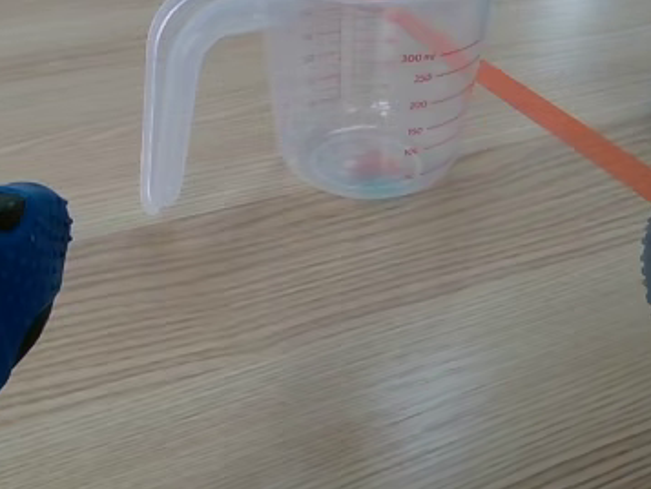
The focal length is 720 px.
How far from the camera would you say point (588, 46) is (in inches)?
16.69

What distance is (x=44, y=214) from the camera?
0.333ft

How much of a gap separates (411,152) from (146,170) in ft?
0.328

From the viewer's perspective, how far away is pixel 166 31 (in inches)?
9.50

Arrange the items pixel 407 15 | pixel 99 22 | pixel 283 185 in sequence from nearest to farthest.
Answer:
pixel 407 15 < pixel 283 185 < pixel 99 22

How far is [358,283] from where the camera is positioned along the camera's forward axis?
253 millimetres

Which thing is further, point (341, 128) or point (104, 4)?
point (104, 4)

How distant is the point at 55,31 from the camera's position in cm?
43.7

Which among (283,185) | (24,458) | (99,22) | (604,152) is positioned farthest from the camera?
(99,22)

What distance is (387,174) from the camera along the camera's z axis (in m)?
0.280

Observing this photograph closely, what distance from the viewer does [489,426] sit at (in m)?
0.204

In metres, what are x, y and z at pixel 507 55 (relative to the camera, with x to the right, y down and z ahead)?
(0.104, -0.108, 0.413)

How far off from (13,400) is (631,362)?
0.187m

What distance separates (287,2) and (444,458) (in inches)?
5.87

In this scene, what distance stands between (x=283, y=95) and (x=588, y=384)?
0.145 meters

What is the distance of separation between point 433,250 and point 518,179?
0.065m

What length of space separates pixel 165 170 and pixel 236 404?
10.0 cm

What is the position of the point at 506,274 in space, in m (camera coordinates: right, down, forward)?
(0.064, 0.011, 0.258)

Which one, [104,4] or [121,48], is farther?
[104,4]

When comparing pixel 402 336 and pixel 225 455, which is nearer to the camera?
pixel 225 455

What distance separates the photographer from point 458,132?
28.6 cm

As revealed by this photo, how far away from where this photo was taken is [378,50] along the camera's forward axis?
0.783 ft

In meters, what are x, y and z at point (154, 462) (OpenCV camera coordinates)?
(-0.046, 0.059, 0.192)
